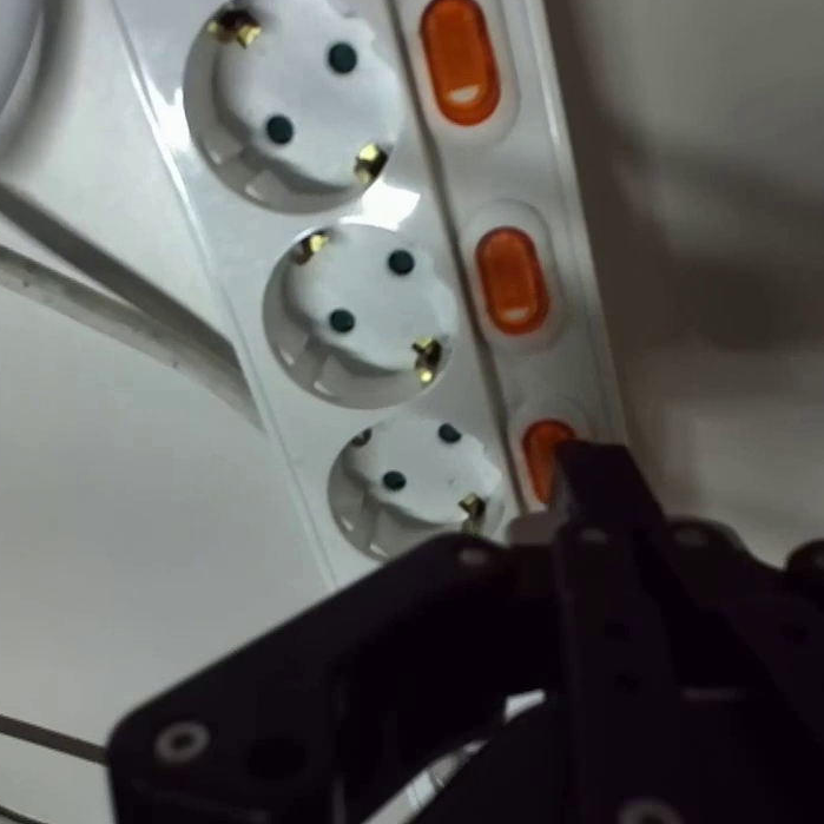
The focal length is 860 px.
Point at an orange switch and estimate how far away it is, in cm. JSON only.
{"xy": [453, 26], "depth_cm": 14.8}
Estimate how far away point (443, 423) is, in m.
0.19
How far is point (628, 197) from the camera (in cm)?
19.7
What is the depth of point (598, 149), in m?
0.19
